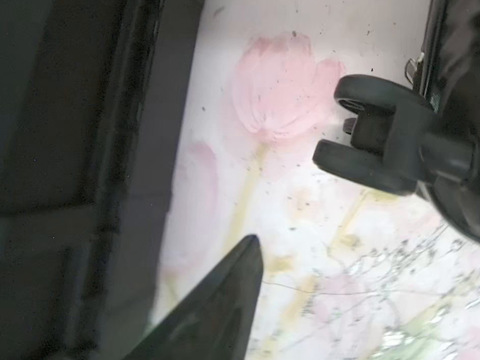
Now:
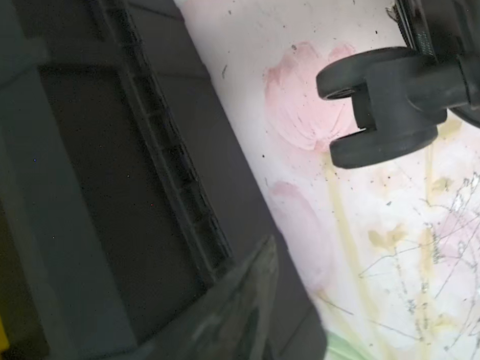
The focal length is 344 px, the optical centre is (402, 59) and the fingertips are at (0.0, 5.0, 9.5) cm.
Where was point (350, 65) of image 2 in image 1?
[384, 87]
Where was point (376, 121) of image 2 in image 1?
[385, 148]
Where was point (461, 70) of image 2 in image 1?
[473, 151]
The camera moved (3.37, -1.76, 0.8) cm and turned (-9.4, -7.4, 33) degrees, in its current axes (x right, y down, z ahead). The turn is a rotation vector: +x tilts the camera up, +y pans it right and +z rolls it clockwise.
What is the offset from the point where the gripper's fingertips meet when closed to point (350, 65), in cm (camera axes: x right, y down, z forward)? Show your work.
Match in image 1: (384, 87)
Lens distortion: small
With the camera's turn undone = (384, 87) rotated by (9.4, 7.4, -33) degrees = (428, 26)
Parallax in x = 428 - 350 = 78 px
Pixels from centre = 428 - 402 = 26 px
Depth = (focal length * move right - pixels from centre * move ahead) / parallax = (344 * 3.37 - 26 * 0.8) / 78 = (1159.28 - 20.8) / 78 = 1138.48 / 78 = 14.6 cm
Right of the camera = (x - centre x) * depth / focal length = (350 - 402) * 14.6 / 344 = -2.2 cm
Down from the camera = (y - centre y) * depth / focal length = (65 - 59) * 14.6 / 344 = 0.3 cm
From the fingertips = (right, down, depth) - fingertips = (-2.2, 0.3, 14.6) - (0.0, 5.0, 9.5) = (-2.2, -4.7, 5.1) cm
Between the fingers? no
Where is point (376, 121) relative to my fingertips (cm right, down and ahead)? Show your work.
Match in image 1: (385, 148)
Lens distortion: small
With the camera's turn undone = (385, 148) rotated by (9.4, 7.4, -33) degrees = (462, 76)
Parallax in x = 462 - 376 = 86 px
Pixels from centre = 462 - 402 = 60 px
Depth = (focal length * move right - pixels from centre * move ahead) / parallax = (344 * 3.37 - 60 * 0.8) / 86 = (1159.28 - 48) / 86 = 1111.28 / 86 = 12.9 cm
Right of the camera = (x - centre x) * depth / focal length = (376 - 402) * 12.9 / 344 = -1.0 cm
Down from the camera = (y - centre y) * depth / focal length = (121 - 59) * 12.9 / 344 = 2.3 cm
From the fingertips = (right, down, depth) - fingertips = (-1.0, 2.3, 12.9) - (0.0, 5.0, 9.5) = (-1.0, -2.7, 3.4) cm
Between the fingers? no
